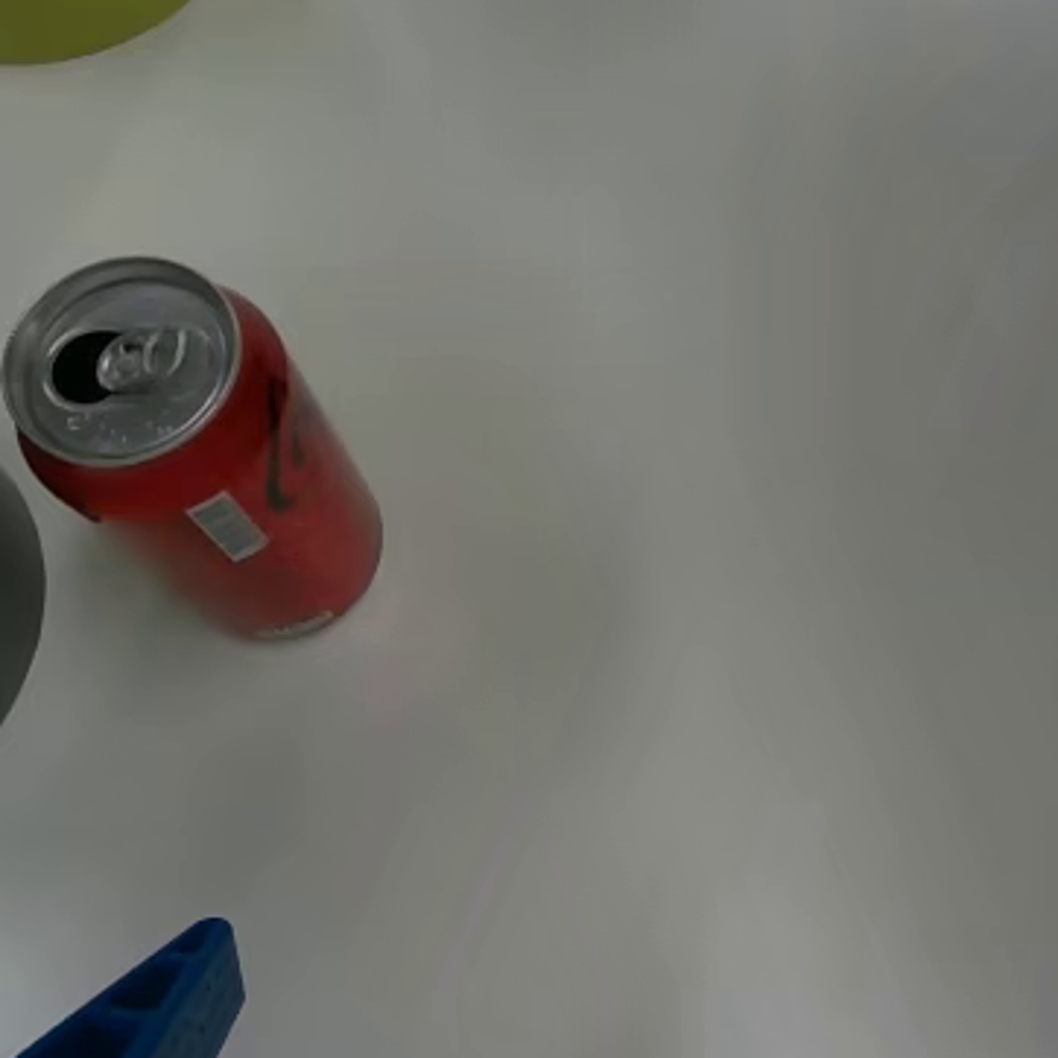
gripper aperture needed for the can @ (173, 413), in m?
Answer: Approximately 0.056 m.
